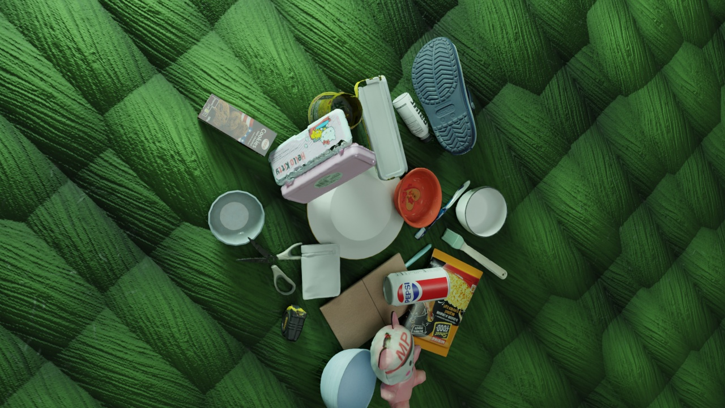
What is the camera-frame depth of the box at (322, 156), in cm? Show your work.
Opposite edges: (282, 196), (363, 147)
Physical size across the line of sight ≈ 18.4 cm
Apparent size = √((363 - 282)² + (196 - 147)²) = 95 px
Focal length ≈ 520 px
Depth = focal length × physical size / apparent size = 520 × 18.4 / 95 = 100.7 cm
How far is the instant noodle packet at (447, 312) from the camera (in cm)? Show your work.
Opposite edges: (460, 260), (421, 348)
Physical size across the line of sight ≈ 22.1 cm
Apparent size = √((460 - 421)² + (348 - 260)²) = 96 px
Depth = focal length × physical size / apparent size = 520 × 22.1 / 96 = 119.7 cm
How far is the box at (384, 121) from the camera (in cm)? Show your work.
Opposite edges: (368, 78), (395, 177)
Physical size across the line of sight ≈ 21.4 cm
Apparent size = √((395 - 368)² + (177 - 78)²) = 103 px
Depth = focal length × physical size / apparent size = 520 × 21.4 / 103 = 108.0 cm
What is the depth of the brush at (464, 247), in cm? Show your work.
Opposite edges: (443, 233), (507, 274)
Physical size across the line of sight ≈ 18.1 cm
Apparent size = √((507 - 443)² + (274 - 233)²) = 76 px
Depth = focal length × physical size / apparent size = 520 × 18.1 / 76 = 123.8 cm
